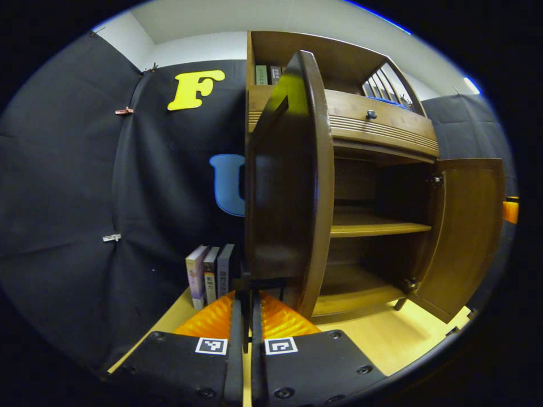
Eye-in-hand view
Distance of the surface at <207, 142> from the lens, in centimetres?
~76.2 centimetres.
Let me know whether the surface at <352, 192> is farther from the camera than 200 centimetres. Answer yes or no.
No.
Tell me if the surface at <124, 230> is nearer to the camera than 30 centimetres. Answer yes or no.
No.
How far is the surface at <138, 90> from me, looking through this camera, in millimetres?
~636 millimetres.
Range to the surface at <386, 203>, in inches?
~26.5 inches.
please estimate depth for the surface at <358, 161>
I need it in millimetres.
~704 millimetres.
